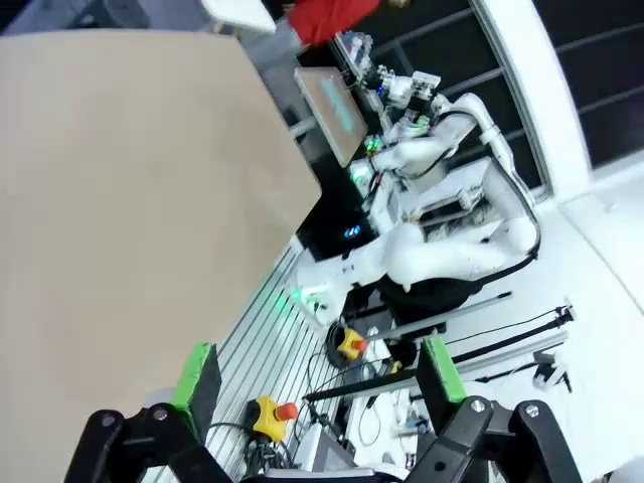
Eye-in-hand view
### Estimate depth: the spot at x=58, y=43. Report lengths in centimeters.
Somewhere near 41.1 cm.

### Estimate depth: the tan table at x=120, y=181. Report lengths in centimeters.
Somewhere near 48.2 cm.

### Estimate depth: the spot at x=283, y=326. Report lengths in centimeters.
Somewhere near 99.1 cm.

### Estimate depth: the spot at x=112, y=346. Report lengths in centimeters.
Somewhere near 38.8 cm.

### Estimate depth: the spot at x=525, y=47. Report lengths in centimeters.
Somewhere near 286.2 cm.

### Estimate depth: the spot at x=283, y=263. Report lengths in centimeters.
Somewhere near 110.6 cm.

